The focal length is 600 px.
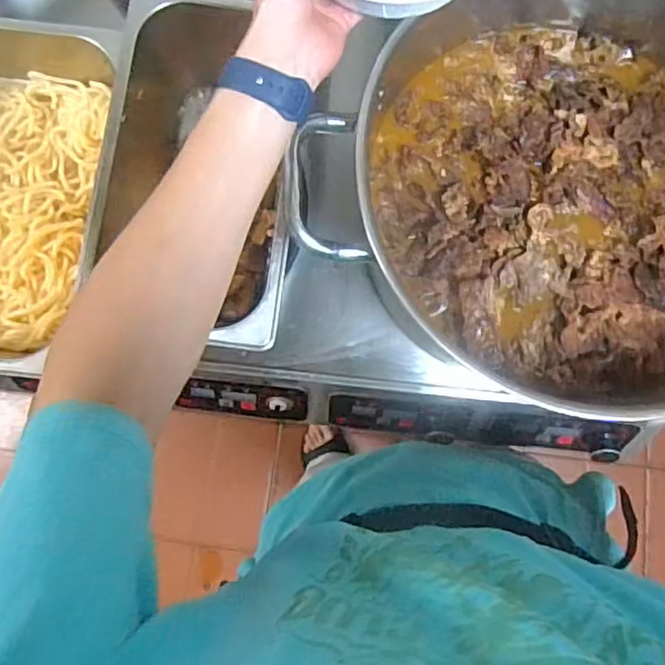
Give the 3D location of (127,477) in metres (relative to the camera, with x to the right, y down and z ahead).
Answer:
(-0.107, 0.074, 0.333)

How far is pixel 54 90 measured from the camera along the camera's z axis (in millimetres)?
620

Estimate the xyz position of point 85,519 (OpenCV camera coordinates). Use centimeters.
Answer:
(-11.7, 8.6, 30.4)

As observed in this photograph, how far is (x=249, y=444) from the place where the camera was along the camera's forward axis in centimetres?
158.6

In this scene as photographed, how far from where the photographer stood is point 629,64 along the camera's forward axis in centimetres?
54.4

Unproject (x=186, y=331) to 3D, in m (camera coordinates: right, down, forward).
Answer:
(-0.090, -0.003, 0.381)

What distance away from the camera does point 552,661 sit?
258 mm

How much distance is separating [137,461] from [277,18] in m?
0.272

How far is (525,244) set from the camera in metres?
0.519

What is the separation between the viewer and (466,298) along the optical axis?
50.1 cm

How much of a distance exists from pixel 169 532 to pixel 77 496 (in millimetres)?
1289

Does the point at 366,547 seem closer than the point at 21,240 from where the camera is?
Yes

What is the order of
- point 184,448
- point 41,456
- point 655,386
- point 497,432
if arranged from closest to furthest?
point 41,456, point 655,386, point 497,432, point 184,448

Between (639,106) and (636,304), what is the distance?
0.185 meters

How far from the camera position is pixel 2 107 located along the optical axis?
619mm

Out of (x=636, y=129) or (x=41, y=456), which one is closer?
(x=41, y=456)

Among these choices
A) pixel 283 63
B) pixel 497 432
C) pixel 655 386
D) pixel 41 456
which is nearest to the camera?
pixel 41 456

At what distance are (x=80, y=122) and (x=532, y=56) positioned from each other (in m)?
0.459

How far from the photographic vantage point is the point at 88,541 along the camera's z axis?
0.301 metres

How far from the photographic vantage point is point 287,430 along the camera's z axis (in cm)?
148.0

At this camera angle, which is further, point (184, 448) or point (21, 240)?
point (184, 448)

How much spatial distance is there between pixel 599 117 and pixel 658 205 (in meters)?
0.094

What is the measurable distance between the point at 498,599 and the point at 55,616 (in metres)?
0.191
